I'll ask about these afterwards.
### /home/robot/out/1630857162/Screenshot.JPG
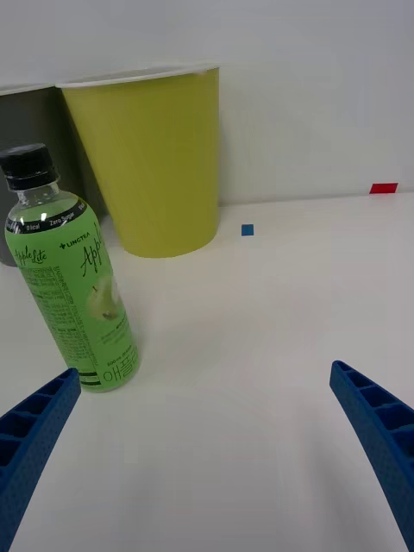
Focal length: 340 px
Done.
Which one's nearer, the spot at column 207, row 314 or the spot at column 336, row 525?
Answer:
The spot at column 336, row 525.
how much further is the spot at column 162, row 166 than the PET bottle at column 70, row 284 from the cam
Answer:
Something like 17.5 cm.
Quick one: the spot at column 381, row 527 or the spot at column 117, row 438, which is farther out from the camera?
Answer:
The spot at column 117, row 438 is more distant.
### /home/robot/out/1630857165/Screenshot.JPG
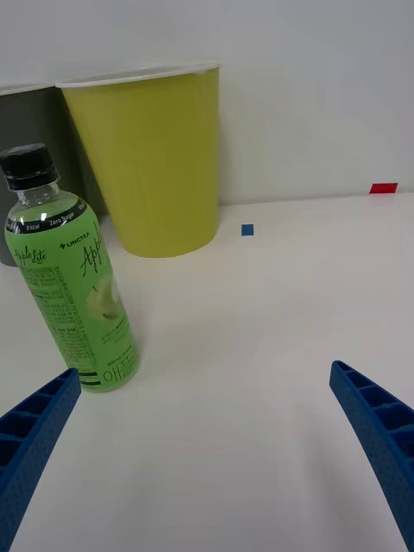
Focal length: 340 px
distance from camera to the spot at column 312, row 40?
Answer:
Its depth is about 47.8 cm.
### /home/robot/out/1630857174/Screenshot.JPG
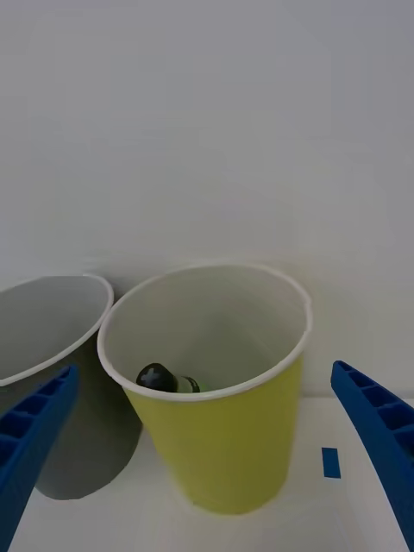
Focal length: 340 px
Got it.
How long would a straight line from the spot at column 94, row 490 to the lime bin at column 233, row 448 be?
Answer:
Approximately 23.2 cm.
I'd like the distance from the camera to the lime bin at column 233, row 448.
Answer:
30.6 cm or so.
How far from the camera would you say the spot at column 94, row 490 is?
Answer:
42.3 cm from the camera.
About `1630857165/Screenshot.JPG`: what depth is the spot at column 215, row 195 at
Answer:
Its depth is about 49.4 cm.
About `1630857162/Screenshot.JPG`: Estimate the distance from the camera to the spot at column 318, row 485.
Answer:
Roughly 22.3 cm from the viewpoint.
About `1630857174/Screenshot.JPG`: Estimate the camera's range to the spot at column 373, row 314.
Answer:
I'd say 42.2 cm.
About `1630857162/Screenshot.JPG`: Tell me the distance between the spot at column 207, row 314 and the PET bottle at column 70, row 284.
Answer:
The distance is about 17.6 cm.
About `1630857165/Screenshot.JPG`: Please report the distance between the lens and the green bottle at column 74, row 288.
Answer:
23.8 cm.
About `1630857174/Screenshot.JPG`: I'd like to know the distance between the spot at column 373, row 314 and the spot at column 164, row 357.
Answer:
Looks like 26.8 cm.
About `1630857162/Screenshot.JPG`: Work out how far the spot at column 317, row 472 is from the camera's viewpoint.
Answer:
About 22.9 cm from the camera.
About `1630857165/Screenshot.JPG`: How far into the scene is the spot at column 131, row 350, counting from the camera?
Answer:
It's 30.6 cm away.
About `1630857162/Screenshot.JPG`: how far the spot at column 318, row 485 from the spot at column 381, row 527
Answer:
About 3.9 cm, straight-line.
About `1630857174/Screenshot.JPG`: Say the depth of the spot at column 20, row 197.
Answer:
Its depth is about 40.6 cm.
